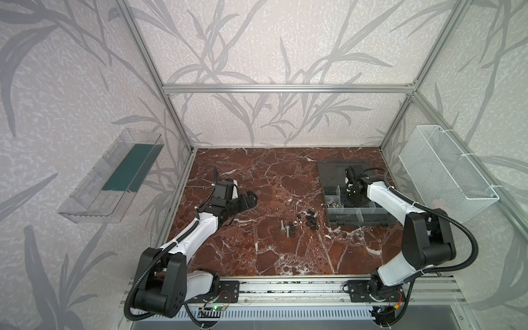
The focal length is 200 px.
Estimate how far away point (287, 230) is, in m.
0.892
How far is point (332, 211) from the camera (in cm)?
95.3
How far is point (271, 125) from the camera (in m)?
1.161
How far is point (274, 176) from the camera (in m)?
1.102
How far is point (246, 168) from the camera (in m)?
1.138
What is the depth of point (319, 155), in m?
1.200
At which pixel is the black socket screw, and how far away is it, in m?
(311, 219), 0.932 m
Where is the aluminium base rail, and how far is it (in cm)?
(275, 288), 77.4 cm
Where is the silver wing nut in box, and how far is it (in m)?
(332, 203), 0.964 m
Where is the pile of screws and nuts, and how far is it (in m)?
(290, 231), 0.894 m
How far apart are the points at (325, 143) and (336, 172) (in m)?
0.233
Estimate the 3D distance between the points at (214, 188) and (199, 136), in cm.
63.2
